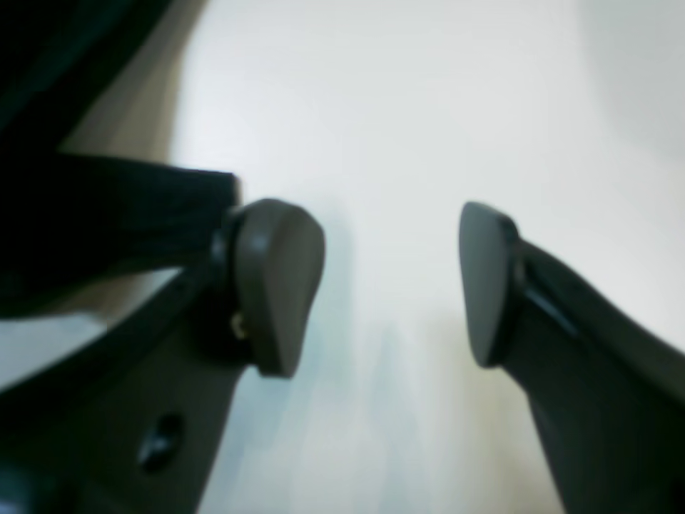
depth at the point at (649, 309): 152 millimeters.
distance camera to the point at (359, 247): 170 millimeters.
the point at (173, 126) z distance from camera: 185 millimeters.
